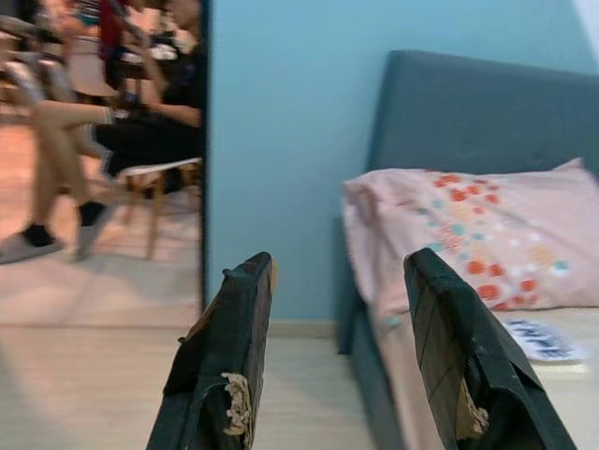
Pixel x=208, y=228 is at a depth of 104 centimetres.
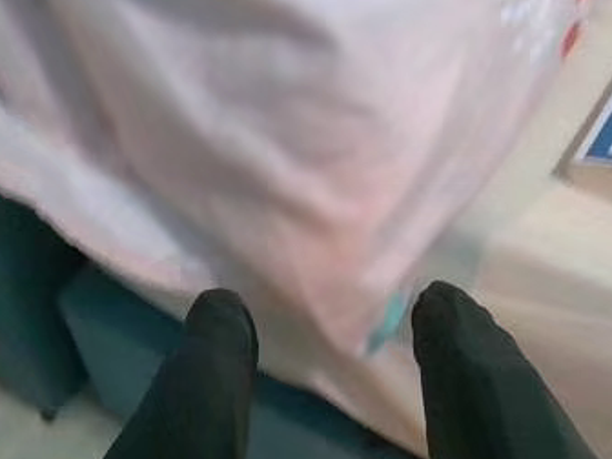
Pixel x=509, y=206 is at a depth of 30 centimetres.
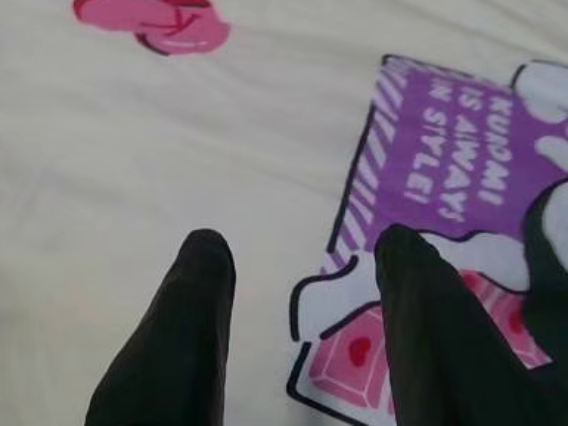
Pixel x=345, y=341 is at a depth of 19 centimetres.
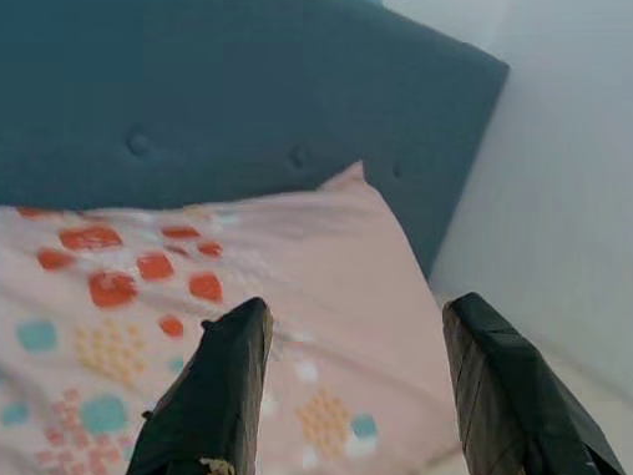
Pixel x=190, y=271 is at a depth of 43 centimetres.
